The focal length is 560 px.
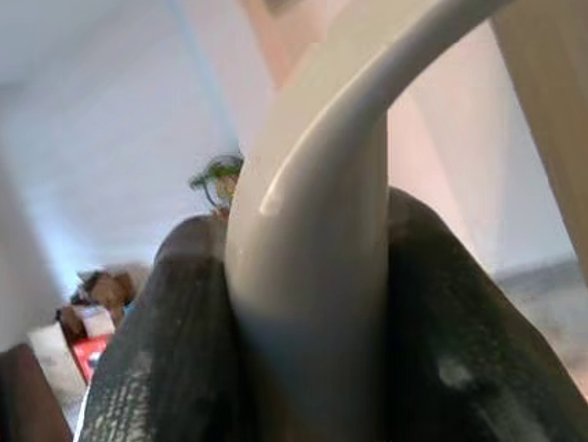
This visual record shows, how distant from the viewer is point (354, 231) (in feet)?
0.203

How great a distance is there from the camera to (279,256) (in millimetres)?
62

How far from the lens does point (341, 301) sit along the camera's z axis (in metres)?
0.064

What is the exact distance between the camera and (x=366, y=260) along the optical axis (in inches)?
2.50

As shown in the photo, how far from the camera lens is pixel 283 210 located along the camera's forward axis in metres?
0.061

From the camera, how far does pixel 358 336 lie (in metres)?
0.066

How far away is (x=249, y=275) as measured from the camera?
0.064 m

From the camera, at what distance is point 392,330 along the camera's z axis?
0.068 m

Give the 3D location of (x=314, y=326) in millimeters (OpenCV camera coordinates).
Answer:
(2, 12, 65)

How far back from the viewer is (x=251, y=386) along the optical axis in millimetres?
69

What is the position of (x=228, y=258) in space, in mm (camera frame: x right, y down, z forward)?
(-8, 5, 68)

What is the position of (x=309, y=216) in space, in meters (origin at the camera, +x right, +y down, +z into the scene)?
(0.002, 0.000, 0.061)
